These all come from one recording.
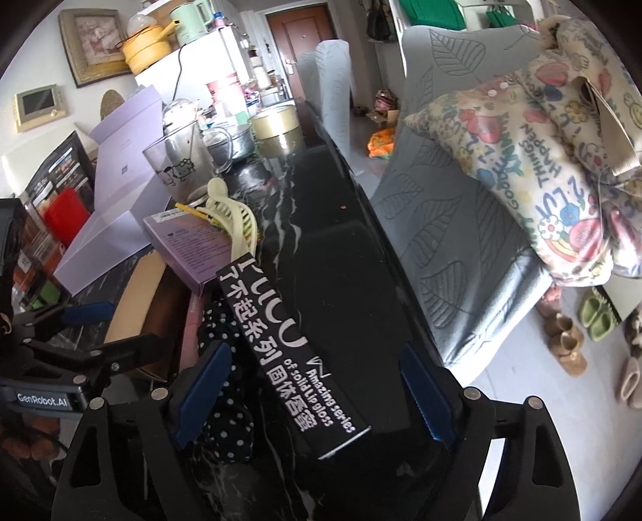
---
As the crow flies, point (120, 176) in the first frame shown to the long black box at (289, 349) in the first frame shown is 556 millimetres.
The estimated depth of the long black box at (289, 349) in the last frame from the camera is 105 millimetres.
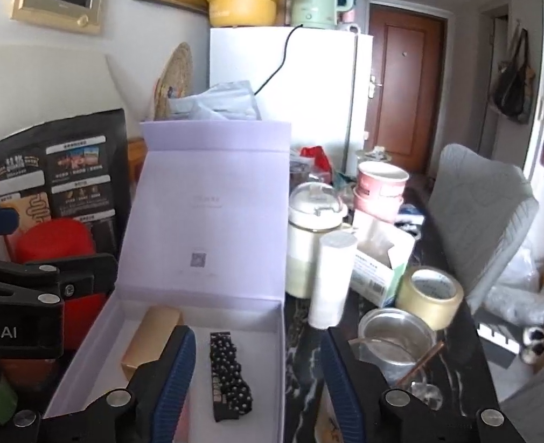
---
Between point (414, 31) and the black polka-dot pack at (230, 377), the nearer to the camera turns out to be the black polka-dot pack at (230, 377).
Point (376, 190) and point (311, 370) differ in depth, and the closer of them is point (311, 370).
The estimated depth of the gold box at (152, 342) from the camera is 340 millimetres.
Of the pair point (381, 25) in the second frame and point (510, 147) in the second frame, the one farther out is point (381, 25) in the second frame.
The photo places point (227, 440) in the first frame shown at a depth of 88 millimetres.
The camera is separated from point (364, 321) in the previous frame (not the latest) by 139 millimetres.
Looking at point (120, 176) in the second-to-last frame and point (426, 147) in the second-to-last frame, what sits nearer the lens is point (426, 147) in the second-to-last frame.
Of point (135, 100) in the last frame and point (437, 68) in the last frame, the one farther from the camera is point (437, 68) in the last frame.
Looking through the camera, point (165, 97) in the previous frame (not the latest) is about 752 millimetres away.
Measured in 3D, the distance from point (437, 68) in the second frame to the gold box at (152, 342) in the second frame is 3973 millimetres.
